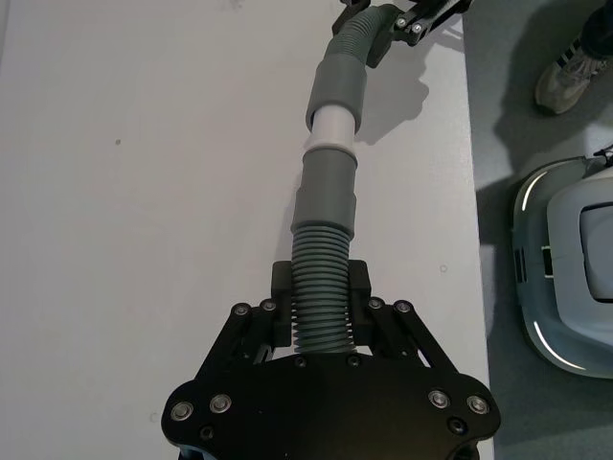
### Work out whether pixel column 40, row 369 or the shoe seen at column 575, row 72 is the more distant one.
The shoe seen at column 575, row 72.

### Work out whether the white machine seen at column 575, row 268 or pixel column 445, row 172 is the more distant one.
The white machine seen at column 575, row 268.

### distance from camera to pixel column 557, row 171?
Roughly 80.1 centimetres.

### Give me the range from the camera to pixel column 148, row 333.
Roughly 29.2 centimetres.

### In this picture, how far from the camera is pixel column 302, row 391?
Roughly 11.6 centimetres.

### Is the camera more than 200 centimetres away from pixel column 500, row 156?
No.

